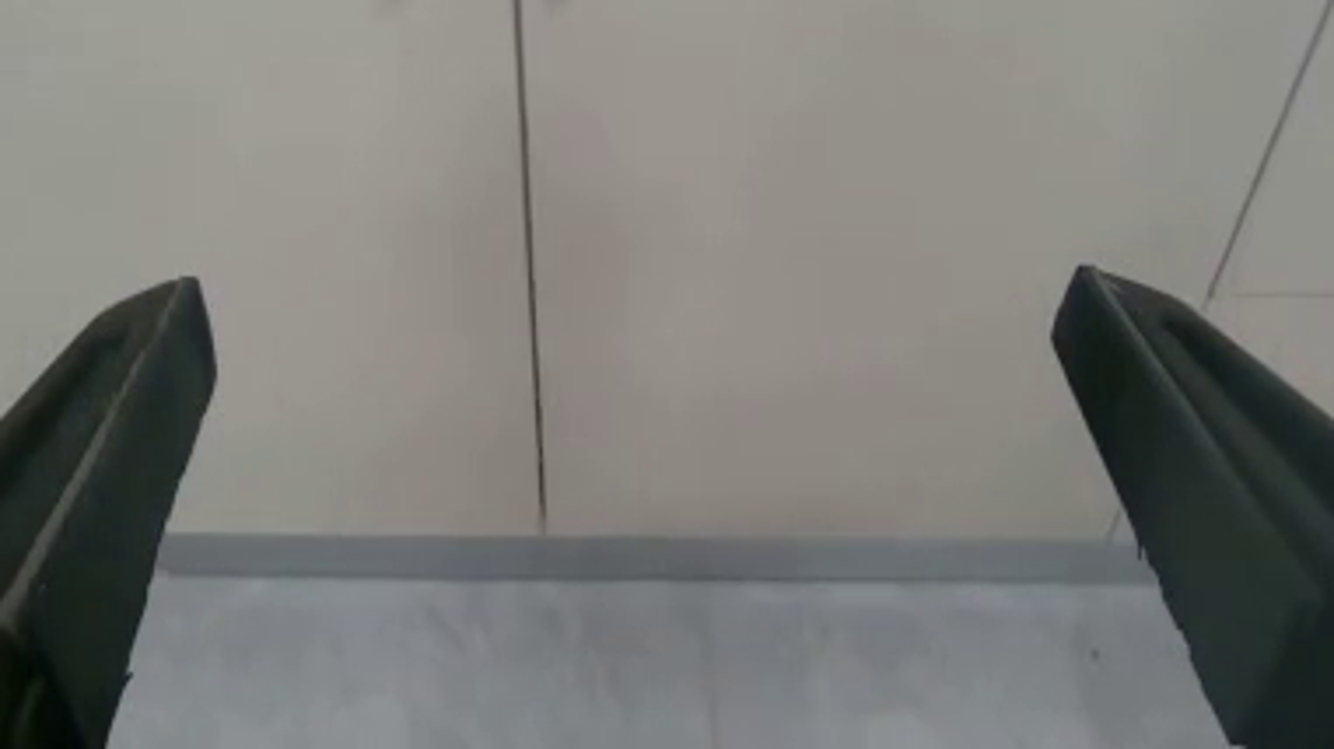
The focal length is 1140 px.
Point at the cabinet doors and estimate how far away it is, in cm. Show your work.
Pixel: (842, 71)
Endpoints: (533, 129), (1265, 129)
Apparent size = 1265 − 533 = 732 px
True size ≈ 39.1 cm
Distance from the camera = focal length × true size / apparent size = 1140 × 39.1 / 732 = 60.9 cm
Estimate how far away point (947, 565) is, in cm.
90.1
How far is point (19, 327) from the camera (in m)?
0.71
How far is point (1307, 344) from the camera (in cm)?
69.5
